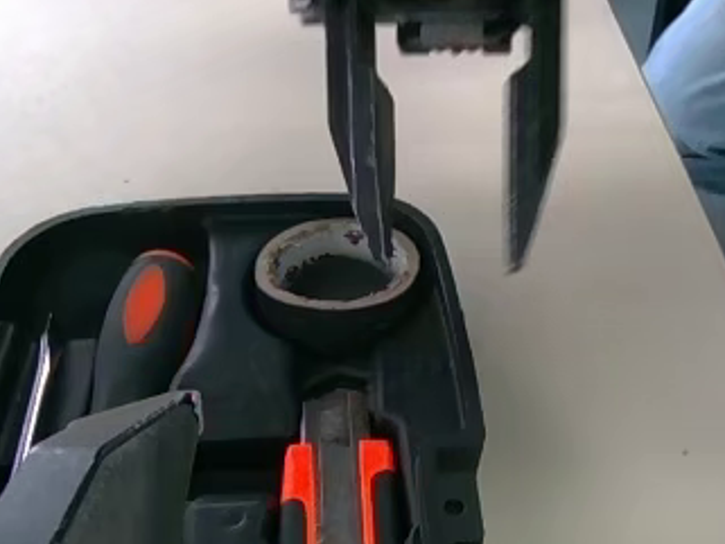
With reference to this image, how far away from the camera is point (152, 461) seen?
0.09 metres

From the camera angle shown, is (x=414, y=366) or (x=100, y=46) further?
(x=100, y=46)

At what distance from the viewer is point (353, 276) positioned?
282mm

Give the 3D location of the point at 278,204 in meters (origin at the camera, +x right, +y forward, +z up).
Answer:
(-0.026, 0.296, 0.021)

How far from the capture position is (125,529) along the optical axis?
7.9 centimetres

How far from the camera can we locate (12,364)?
0.869 ft

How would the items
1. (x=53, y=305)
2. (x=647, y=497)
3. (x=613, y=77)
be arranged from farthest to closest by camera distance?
(x=613, y=77)
(x=53, y=305)
(x=647, y=497)

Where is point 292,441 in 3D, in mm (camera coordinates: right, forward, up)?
(-19, 239, -46)

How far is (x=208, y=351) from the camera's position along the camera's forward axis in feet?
0.83

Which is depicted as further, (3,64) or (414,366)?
(3,64)

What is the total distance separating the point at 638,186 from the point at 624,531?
0.501ft

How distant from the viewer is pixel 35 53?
0.45 m

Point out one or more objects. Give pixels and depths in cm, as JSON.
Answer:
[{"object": "grey tape roll", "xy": [335, 274], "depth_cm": 28.3}]

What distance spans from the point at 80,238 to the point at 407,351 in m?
0.12

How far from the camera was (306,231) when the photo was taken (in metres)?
0.29

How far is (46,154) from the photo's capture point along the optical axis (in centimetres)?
38.3

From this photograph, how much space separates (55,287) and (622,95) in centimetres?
24.0

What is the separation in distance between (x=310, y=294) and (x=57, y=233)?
85 millimetres
